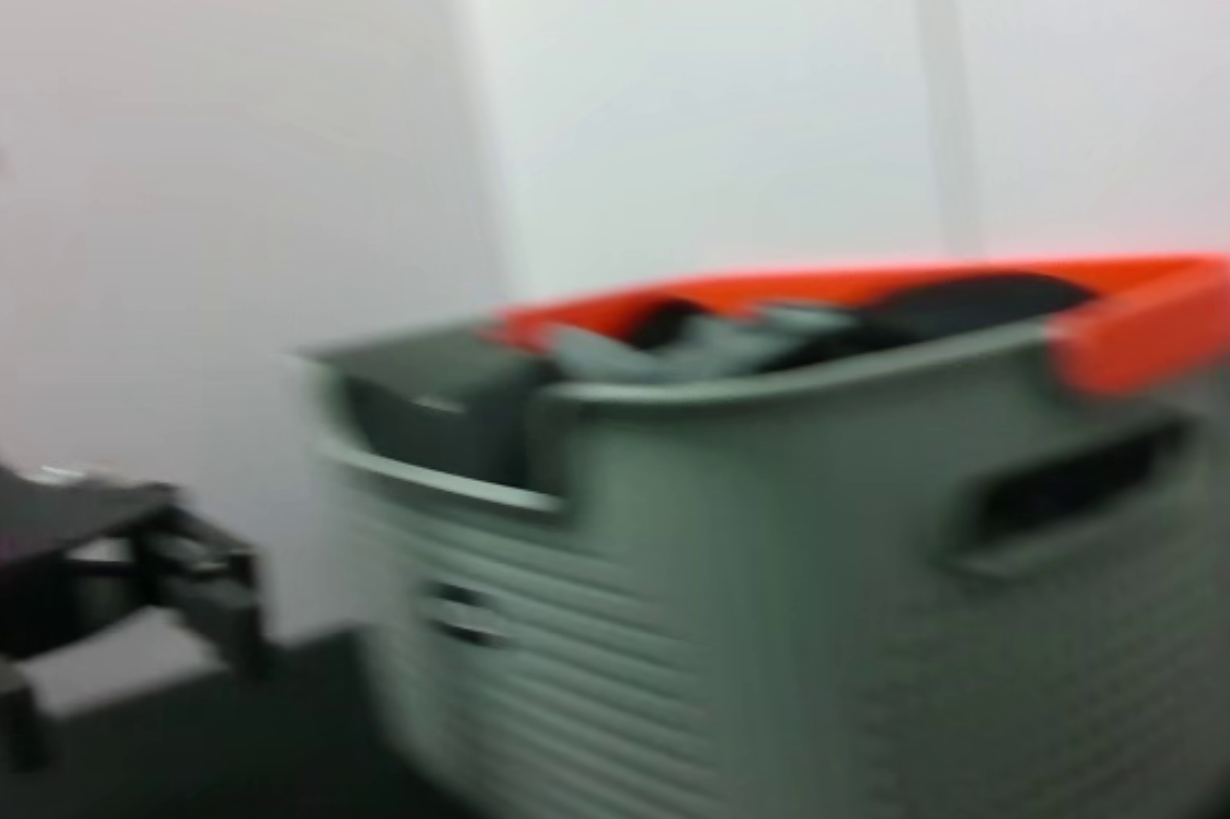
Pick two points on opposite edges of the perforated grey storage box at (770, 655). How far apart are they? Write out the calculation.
Actual span ≈ 33.8 cm
Endpoints: (369, 663), (1223, 646)
Span in the image = √((1223 - 369)² + (663 - 646)²) = 854 px
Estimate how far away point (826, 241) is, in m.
0.634
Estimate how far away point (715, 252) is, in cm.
71.7
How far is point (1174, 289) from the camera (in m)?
0.401
